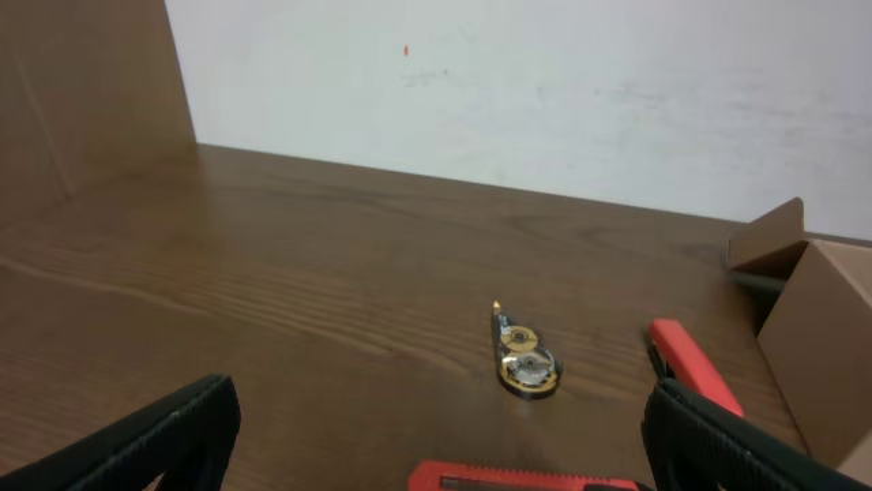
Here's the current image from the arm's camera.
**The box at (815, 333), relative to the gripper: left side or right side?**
Right for the box at (815, 333).

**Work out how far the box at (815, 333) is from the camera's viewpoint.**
Roughly 30.2 centimeters.

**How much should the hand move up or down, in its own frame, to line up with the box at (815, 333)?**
Move 11.4 centimeters down.

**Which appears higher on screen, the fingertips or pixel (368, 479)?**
In the picture, the fingertips appear higher than pixel (368, 479).

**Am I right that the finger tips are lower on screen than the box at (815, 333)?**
Yes.

